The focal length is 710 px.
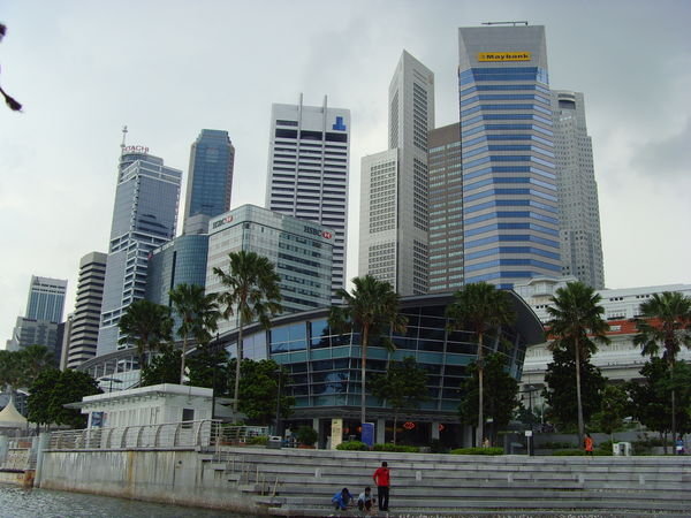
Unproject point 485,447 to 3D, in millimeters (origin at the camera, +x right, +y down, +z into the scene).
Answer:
(9237, 12430, 46750)

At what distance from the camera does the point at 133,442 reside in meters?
38.4

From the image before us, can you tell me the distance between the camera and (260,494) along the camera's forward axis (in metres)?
27.1

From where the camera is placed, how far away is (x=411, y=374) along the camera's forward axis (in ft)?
211

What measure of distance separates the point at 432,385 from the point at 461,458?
39.4m

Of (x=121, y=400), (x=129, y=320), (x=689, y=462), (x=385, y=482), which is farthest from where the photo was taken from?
(x=129, y=320)

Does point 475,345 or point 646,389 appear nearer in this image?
point 646,389

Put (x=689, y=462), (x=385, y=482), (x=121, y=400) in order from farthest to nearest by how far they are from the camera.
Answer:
(x=121, y=400)
(x=689, y=462)
(x=385, y=482)

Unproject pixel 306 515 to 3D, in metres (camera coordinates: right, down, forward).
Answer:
(-1.40, 9.30, 25.70)

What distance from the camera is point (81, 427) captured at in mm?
77312

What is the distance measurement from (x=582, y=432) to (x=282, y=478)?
119 ft

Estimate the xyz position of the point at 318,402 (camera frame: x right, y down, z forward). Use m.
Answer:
(-2.83, 15.01, 74.12)

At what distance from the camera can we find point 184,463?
3145 cm

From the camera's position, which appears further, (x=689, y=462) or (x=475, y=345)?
(x=475, y=345)

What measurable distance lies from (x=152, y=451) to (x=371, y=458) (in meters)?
10.7

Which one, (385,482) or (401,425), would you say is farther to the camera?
(401,425)

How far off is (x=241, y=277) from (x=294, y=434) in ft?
59.8

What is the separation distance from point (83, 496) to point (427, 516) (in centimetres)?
2096

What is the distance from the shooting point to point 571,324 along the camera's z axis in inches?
2340

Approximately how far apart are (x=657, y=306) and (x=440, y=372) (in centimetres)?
2268

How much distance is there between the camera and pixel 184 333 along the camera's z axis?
68000 mm

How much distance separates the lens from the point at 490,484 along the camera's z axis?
30000 millimetres

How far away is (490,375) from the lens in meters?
62.5
